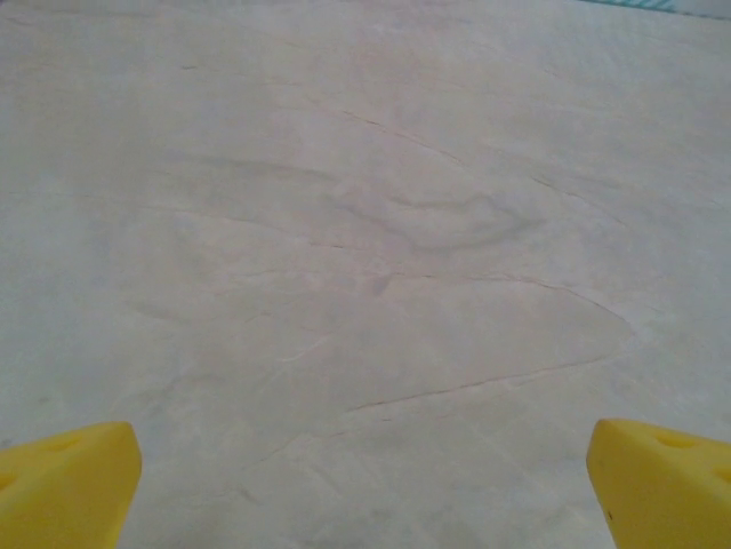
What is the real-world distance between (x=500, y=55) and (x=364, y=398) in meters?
0.244

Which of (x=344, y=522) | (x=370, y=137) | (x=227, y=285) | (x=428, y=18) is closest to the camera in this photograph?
(x=344, y=522)

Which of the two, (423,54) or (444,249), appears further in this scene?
(423,54)

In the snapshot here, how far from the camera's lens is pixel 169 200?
0.199 meters

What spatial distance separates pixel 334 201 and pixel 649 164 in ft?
0.562

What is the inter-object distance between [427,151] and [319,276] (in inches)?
3.72

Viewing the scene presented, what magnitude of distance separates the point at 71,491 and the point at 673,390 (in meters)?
0.188

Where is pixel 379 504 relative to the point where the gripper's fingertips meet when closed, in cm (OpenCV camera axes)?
(0.6, 3.5, 4.4)

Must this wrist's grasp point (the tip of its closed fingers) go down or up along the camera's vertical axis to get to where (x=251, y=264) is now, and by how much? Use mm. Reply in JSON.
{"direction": "up", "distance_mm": 40}

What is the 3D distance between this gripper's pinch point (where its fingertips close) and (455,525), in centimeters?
6.5

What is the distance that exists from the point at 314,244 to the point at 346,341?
4.7cm

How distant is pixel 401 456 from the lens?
5.70 inches

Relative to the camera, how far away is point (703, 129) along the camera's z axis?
0.258m

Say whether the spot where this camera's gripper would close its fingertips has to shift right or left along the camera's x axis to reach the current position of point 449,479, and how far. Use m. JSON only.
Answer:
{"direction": "right", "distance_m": 0.028}

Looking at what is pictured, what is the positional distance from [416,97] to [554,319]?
149 mm

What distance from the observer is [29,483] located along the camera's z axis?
0.221 feet

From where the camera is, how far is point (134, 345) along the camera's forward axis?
159mm

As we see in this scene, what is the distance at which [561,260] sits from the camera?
0.195m

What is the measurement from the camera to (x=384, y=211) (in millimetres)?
204

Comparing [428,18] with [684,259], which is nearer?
[684,259]

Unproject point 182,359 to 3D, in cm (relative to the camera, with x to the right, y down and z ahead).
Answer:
(-6.2, 2.9, 15.7)

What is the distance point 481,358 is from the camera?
0.546ft

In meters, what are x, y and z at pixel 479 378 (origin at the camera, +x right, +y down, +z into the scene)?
(0.043, 0.037, 0.162)

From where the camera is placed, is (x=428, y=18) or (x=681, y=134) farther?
(x=428, y=18)

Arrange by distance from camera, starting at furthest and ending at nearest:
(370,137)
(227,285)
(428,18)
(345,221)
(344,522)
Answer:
(428,18) > (370,137) > (345,221) > (227,285) > (344,522)

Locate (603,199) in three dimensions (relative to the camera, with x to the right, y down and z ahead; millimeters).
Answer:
(120, -38, 219)

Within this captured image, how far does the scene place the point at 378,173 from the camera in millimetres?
218
